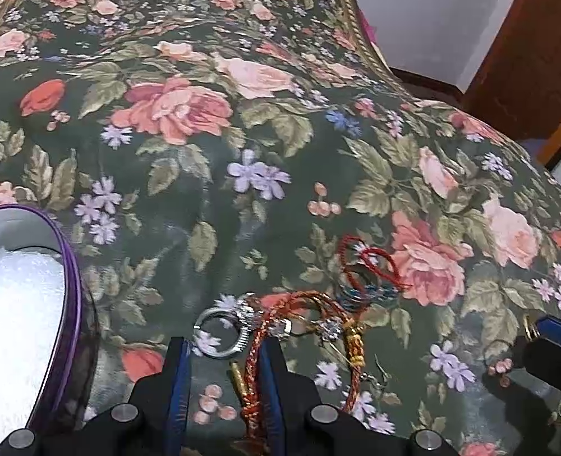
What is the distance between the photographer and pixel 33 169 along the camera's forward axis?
0.134 meters

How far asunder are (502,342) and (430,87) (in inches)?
87.47

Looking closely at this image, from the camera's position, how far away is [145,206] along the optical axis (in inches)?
5.53

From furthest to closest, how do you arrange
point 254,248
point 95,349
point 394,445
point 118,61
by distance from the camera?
point 118,61 → point 254,248 → point 95,349 → point 394,445

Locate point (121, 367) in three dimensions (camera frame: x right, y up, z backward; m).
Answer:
(-0.056, -0.049, -0.106)

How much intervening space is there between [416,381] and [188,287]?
4.44 inches

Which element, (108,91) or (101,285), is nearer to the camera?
(101,285)

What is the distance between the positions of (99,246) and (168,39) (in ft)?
0.552

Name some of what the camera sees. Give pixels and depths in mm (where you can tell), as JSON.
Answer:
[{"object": "red cord bracelet", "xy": [371, 260]}, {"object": "floral bedspread", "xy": [225, 153], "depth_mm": 154}, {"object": "red-and-gold braided bracelet", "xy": [251, 372]}, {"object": "silver ring", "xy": [240, 319]}, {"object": "purple heart-shaped tin", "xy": [71, 282]}]

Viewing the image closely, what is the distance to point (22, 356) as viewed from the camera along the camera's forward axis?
0.075 metres

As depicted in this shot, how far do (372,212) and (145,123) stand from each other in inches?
4.90

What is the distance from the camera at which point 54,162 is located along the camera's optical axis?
0.137m

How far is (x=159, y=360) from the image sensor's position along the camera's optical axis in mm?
112

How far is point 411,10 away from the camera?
1467mm

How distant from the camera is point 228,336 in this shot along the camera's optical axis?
0.130m

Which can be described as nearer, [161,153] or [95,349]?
[95,349]

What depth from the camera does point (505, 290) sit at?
0.547 ft

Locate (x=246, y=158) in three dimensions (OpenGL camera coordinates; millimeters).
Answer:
(-15, 32, -157)
